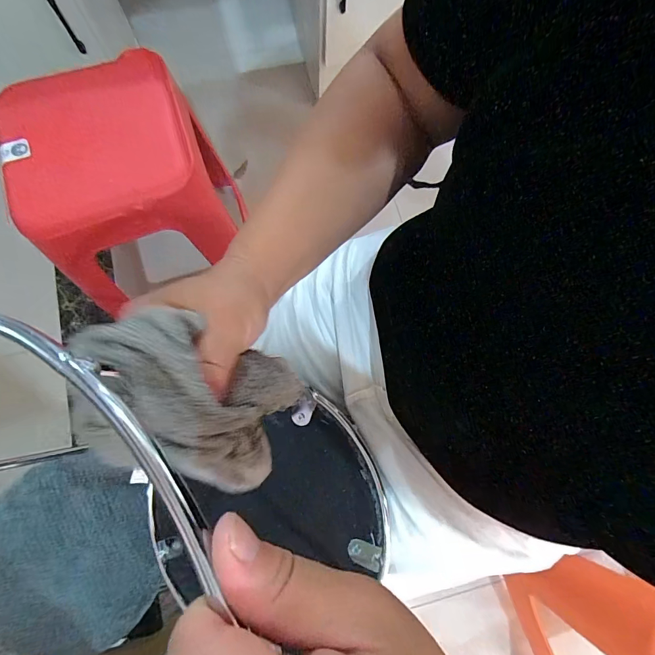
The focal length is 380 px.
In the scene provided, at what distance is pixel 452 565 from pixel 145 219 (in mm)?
636

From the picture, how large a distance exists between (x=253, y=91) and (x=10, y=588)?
1.412 metres

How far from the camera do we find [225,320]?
0.217 m

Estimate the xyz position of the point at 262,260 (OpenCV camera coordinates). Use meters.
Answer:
(-0.045, -0.046, 0.264)

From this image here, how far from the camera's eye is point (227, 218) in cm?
71.6

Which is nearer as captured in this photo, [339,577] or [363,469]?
[339,577]

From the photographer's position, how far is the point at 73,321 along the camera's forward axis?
3.324 ft

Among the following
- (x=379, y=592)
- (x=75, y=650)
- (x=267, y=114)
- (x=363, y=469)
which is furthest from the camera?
(x=267, y=114)

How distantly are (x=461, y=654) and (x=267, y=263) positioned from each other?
1024 mm

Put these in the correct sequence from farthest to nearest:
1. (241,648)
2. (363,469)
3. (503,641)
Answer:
1. (503,641)
2. (363,469)
3. (241,648)

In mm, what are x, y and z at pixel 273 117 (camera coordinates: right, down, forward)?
(-201, -789, 1443)

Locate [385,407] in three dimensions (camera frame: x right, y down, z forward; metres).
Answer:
(0.061, 0.084, 0.404)

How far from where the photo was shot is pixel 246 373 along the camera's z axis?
22.5cm

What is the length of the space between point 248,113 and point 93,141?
0.931 metres

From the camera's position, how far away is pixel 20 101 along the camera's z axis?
61.8 cm

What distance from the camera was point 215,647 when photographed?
95mm

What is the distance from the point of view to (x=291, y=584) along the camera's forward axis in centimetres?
11.3

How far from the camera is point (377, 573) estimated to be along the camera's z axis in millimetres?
354

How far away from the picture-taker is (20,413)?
925 mm

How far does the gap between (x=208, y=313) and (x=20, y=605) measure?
2.134 feet

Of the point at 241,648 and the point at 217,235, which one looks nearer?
the point at 241,648

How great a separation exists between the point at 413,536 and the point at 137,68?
79.1 centimetres

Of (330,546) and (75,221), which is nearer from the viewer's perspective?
(330,546)
